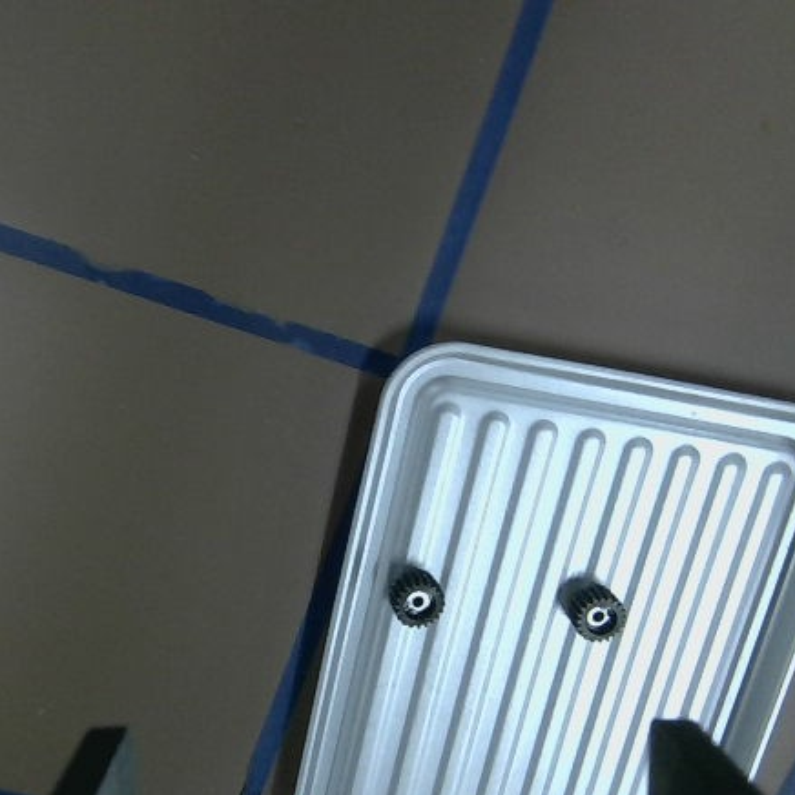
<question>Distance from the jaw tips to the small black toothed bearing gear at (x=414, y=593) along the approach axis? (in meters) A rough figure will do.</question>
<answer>around 0.18 m</answer>
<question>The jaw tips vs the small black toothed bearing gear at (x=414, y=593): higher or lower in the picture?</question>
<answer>lower</answer>
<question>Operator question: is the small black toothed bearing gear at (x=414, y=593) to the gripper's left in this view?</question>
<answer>nope</answer>
